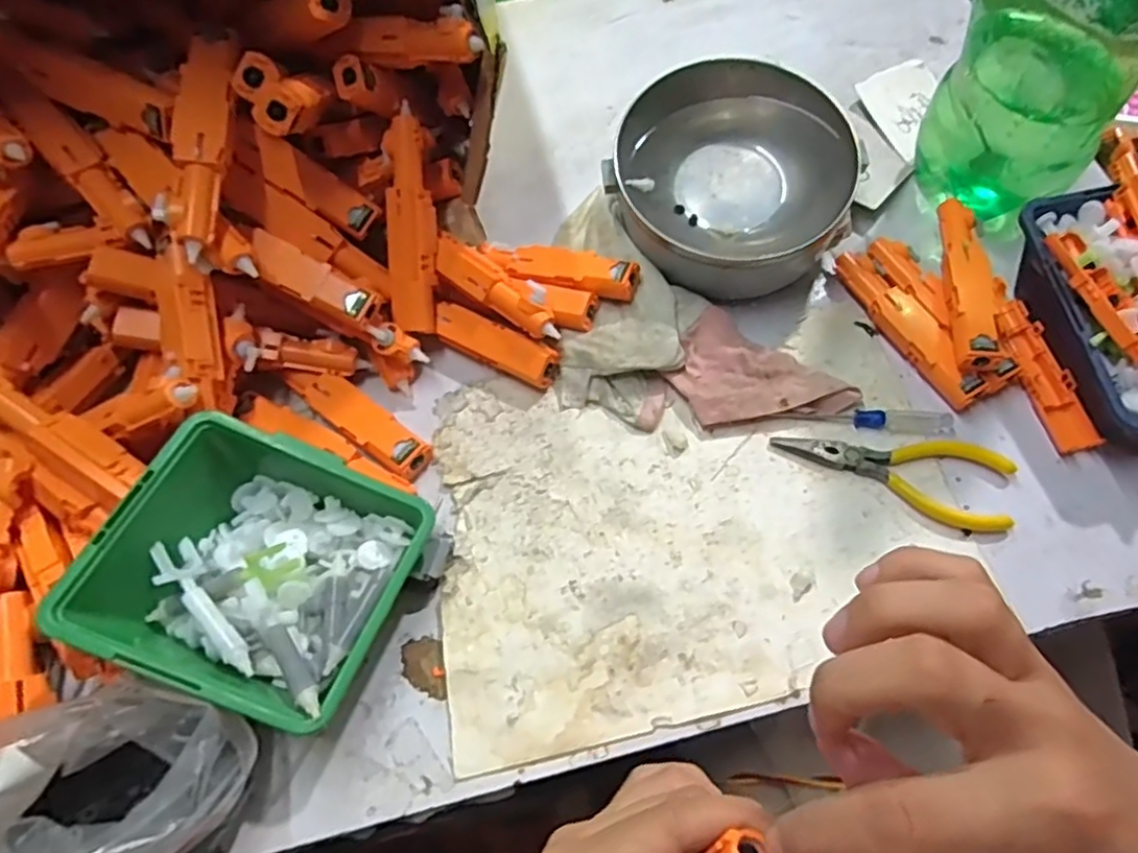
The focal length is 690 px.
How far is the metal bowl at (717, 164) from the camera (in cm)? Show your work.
Edge pixels: (604, 175), (860, 175)
Physical size parallel to the image plane ≈ 16.4 cm
Size in pixels = 860 − 604 = 256 px
Distance from the camera = focal length × physical size ÷ size in pixels = 690 × 16.4 ÷ 256 = 44.2 cm
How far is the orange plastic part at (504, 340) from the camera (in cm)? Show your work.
Edge pixels: (435, 315), (551, 371)
Physical size parallel to the image plane ≈ 7.8 cm
Size in pixels = √((551 − 435)² + (371 − 315)²) = 129 px
Distance from the camera = focal length × physical size ÷ size in pixels = 690 × 7.8 ÷ 129 = 41.7 cm
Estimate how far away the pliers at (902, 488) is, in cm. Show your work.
Edge pixels: (771, 437), (1013, 527)
Physical size parallel to the image plane ≈ 14.4 cm
Size in pixels = √((1013 − 771)² + (527 − 437)²) = 258 px
Distance from the camera = focal length × physical size ÷ size in pixels = 690 × 14.4 ÷ 258 = 38.5 cm
